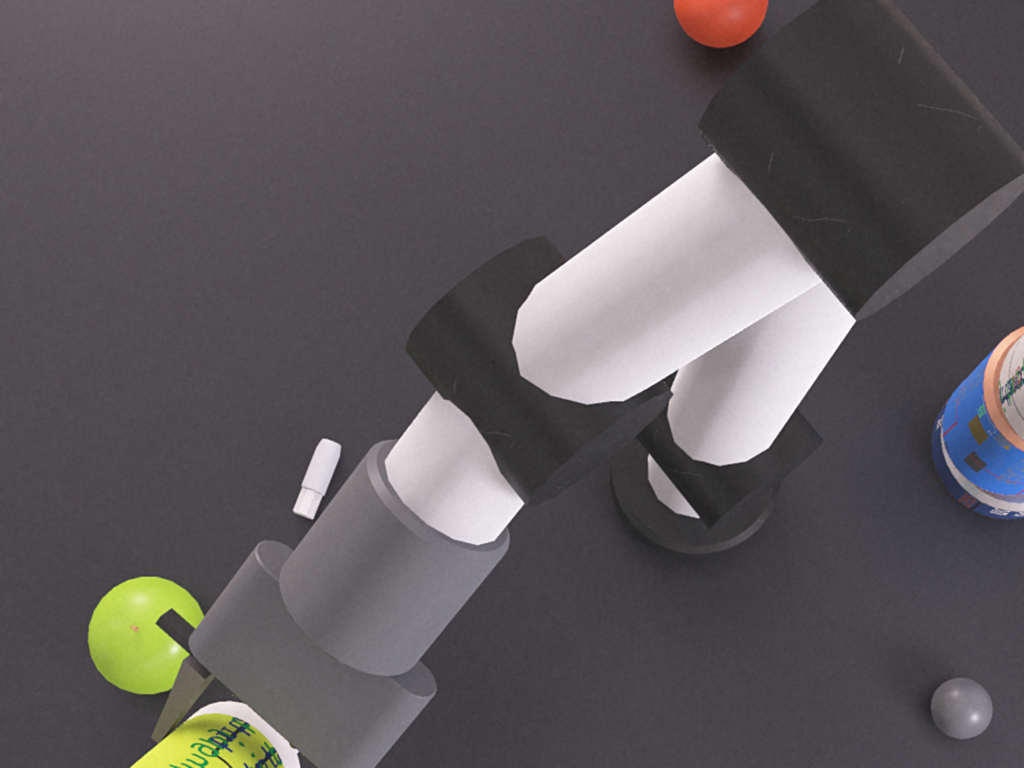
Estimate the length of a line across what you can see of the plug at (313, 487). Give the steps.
True size ≈ 4.6 cm
Edges: (303, 515), (332, 441)
Size in pixels = √((332 − 303)² + (515 − 441)²) = 79 px
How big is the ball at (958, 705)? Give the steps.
True size ≈ 3.3 cm
Edges: (940, 687), (983, 730)
Size in pixels = √((983 − 940)² + (730 − 687)²) = 61 px
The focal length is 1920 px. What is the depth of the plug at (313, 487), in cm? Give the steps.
Depth = focal length × true size ÷ size in pixels = 1920 × 4.6 ÷ 79 = 111.8 cm
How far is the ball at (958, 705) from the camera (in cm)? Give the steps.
Depth = focal length × true size ÷ size in pixels = 1920 × 3.3 ÷ 61 = 103.9 cm
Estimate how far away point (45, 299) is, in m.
1.153
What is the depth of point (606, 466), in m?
1.126
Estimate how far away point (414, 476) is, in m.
0.765
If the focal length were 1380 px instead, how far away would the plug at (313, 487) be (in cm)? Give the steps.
Depth = focal length × true size ÷ size in pixels = 1380 × 4.6 ÷ 79 = 80.4 cm
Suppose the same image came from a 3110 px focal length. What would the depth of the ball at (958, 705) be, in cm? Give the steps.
Depth = focal length × true size ÷ size in pixels = 3110 × 3.3 ÷ 61 = 168.2 cm
